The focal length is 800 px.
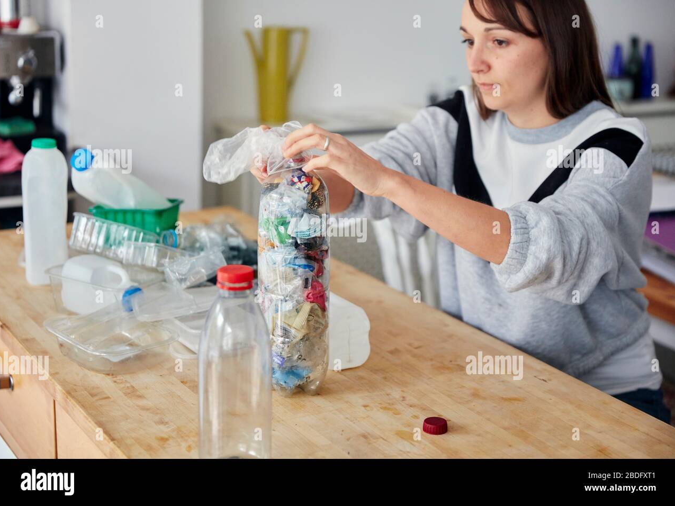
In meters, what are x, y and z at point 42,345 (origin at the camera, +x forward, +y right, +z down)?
(1.19, -0.44, 0.14)

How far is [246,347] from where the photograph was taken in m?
0.88

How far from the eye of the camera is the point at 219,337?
2.85 ft

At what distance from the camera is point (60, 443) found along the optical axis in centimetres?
110

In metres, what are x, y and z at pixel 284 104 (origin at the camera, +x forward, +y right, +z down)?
(2.88, -0.19, -0.53)

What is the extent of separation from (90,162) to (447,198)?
0.66 metres

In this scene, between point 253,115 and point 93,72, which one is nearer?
point 93,72

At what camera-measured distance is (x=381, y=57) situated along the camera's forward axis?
3.07 meters

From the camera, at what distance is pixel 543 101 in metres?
1.45

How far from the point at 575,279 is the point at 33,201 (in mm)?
915

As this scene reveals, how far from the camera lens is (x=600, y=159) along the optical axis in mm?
1292

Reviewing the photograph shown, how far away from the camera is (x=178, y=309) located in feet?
4.06

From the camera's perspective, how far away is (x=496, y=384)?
1.13m

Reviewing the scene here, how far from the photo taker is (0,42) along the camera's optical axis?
7.26 ft

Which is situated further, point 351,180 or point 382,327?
point 382,327

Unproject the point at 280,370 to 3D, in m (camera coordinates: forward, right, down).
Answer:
(1.04, -0.07, 0.15)

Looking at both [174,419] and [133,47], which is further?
[133,47]

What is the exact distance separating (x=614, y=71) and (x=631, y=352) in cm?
234

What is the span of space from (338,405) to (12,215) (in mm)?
1580

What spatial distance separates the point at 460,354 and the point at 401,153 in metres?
0.47
